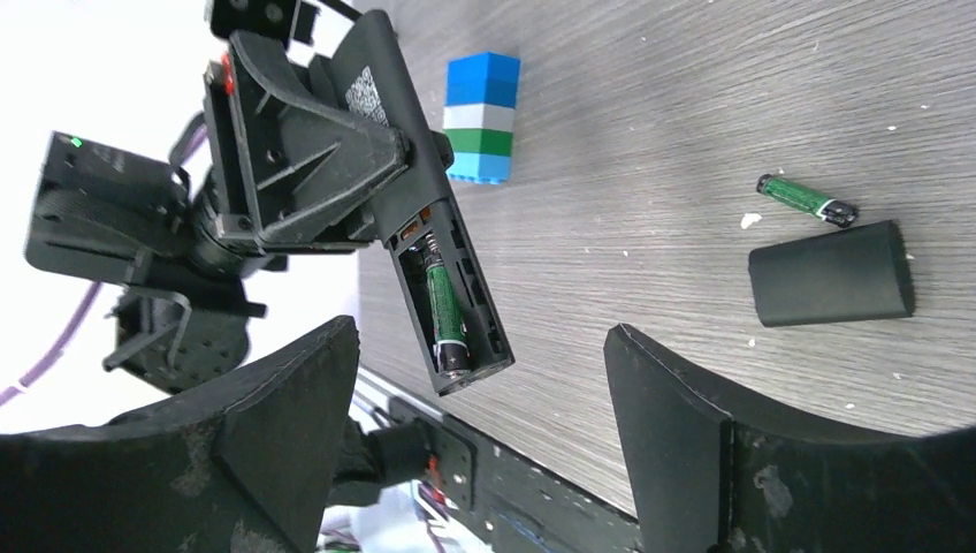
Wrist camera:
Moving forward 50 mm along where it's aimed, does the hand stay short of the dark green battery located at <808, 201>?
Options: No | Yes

Yes

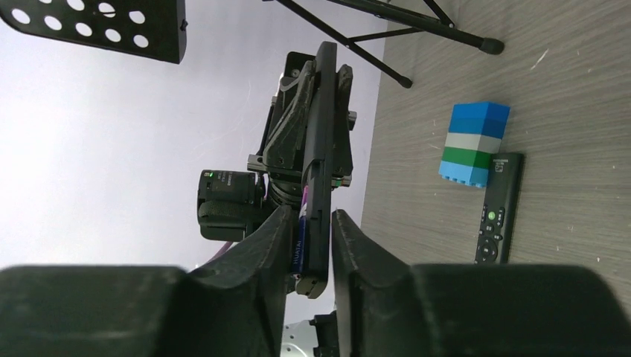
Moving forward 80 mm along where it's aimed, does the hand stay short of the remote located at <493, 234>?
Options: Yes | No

Yes

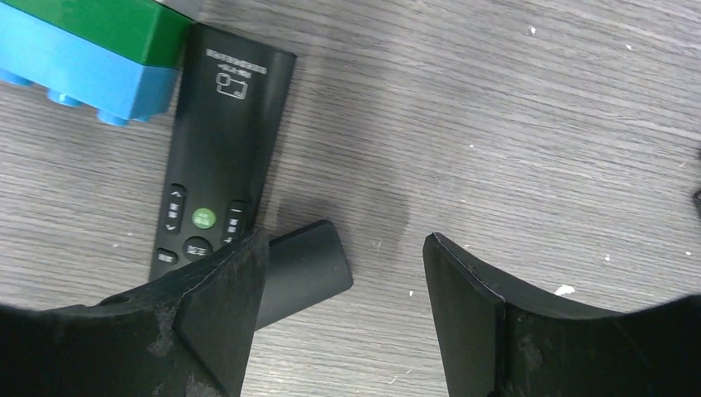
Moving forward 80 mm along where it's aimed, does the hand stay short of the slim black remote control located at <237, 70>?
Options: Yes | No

No

